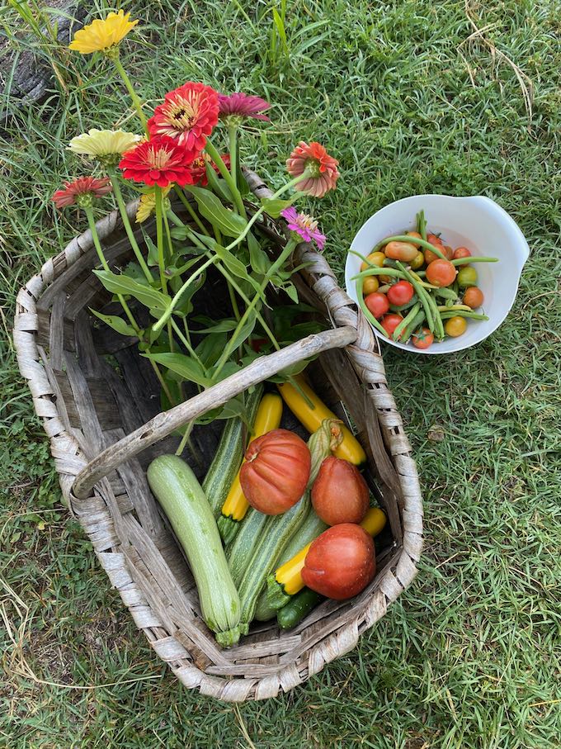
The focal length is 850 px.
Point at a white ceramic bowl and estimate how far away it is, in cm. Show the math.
Pixel: (455, 233)
Opposite edges: (371, 216), (518, 281)
Span in the image = sqrt((518 - 371)**2 + (281 - 216)**2) = 161 px
Actual span ~ 18.0 cm
Distance from the camera = focal length * actual span / span in the image = 850 * 18.0 / 161 = 95.0 cm
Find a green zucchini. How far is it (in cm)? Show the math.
Pixel: (284, 524)
Opposite edges: (241, 620), (337, 420)
Span in the image = sqrt((337 - 241)**2 + (620 - 420)**2) = 222 px
Actual span ~ 22.7 cm
Distance from the camera = focal length * actual span / span in the image = 850 * 22.7 / 222 = 86.9 cm
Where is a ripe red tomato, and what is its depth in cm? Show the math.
Pixel: (275, 471)
Opposite edges: (262, 512), (287, 429)
Span in the image = sqrt((287 - 262)**2 + (512 - 429)**2) = 87 px
Actual span ~ 8.4 cm
Distance from the camera = focal length * actual span / span in the image = 850 * 8.4 / 87 = 82.1 cm
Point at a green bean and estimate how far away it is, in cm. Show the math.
Pixel: (411, 242)
Opposite edges: (379, 242), (445, 256)
Span in the image = sqrt((445 - 379)**2 + (256 - 242)**2) = 67 px
Actual span ~ 7.7 cm
Distance from the camera = focal length * actual span / span in the image = 850 * 7.7 / 67 = 97.7 cm
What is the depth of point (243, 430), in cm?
90.2
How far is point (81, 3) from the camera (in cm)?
101.8
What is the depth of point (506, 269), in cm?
94.6
